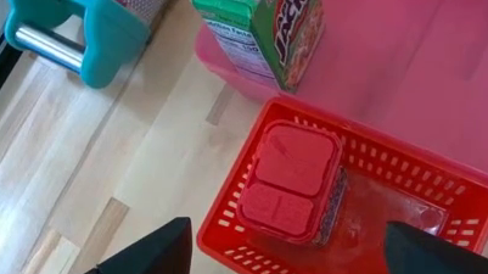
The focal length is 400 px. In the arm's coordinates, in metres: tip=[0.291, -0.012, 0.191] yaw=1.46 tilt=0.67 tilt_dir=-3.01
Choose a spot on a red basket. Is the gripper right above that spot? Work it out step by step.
Red basket: pixel (431, 206)
Going straight down, the gripper lands at: (316, 269)
Offset right in the picture ~ 0.081 m
Offset up in the picture ~ 0.040 m
Picture right, in the arm's axes = (cos(yaw), sin(yaw)) = (cos(1.46), sin(1.46)) = (0.111, 0.994)
Picture up, in the arm's axes = (-sin(yaw), cos(yaw)) = (-0.994, 0.111)
Move = offset right * picture right + offset up * picture up = 0.081 * (0.111, 0.994) + 0.040 * (-0.994, 0.111) = (-0.031, 0.085) m
Goal = tip + move = (0.291, -0.012) + (-0.031, 0.085) = (0.260, 0.073) m
Length of the move = sqrt((-0.031)**2 + 0.085**2) = 0.090 m
Lined up (within 0.02 m)? 0.090 >= 0.02, so no
